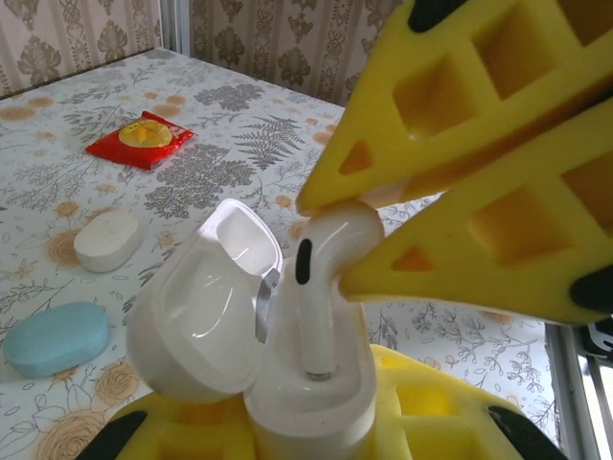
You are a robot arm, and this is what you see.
Can you tell me whether the white pebble case at 107,240 or the spot at pixel 243,300 is closer to the camera? Tell me briefly. The spot at pixel 243,300 is the nearer one.
Is the spot at pixel 226,96 set back farther from the camera than the white charging case at 308,393? Yes.
From the camera's point of view, which is nearer: the spot at pixel 529,355 or the spot at pixel 178,407? Tell me briefly. The spot at pixel 178,407 is in front.
I wonder if the spot at pixel 264,297 is further away from the camera than the spot at pixel 289,21. No.
Estimate how far from the lens the spot at pixel 249,89 is. Tell me briefly. Approximately 65.2 cm.
